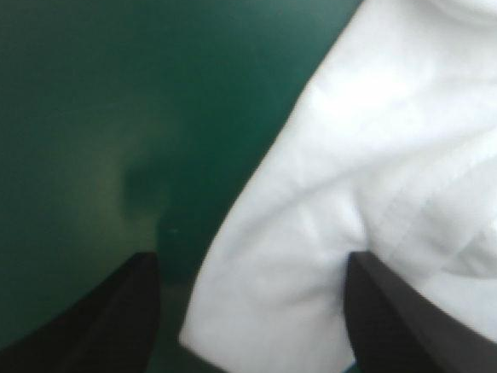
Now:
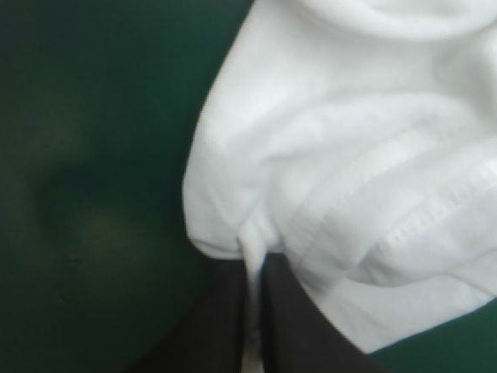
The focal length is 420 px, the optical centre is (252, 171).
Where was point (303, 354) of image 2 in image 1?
on the gripper
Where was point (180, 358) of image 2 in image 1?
on the gripper
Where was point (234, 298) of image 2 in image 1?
on the gripper
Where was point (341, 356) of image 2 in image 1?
on the gripper
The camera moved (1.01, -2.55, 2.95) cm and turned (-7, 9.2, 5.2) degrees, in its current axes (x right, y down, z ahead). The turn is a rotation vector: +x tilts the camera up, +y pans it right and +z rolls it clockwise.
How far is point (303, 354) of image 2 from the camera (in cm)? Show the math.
Match in image 1: it moves with the camera, so can't triangulate
Estimated depth: about 7.0 cm
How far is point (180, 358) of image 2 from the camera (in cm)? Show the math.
Match in image 1: it moves with the camera, so can't triangulate
Estimated depth: about 6.8 cm
